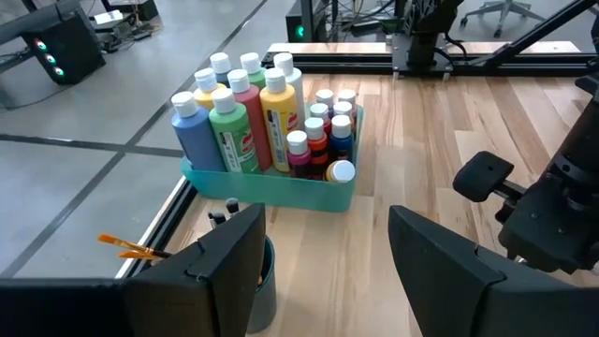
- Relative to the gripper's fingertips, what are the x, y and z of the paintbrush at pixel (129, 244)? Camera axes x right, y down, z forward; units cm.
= (-15.2, 4.2, 13.9)
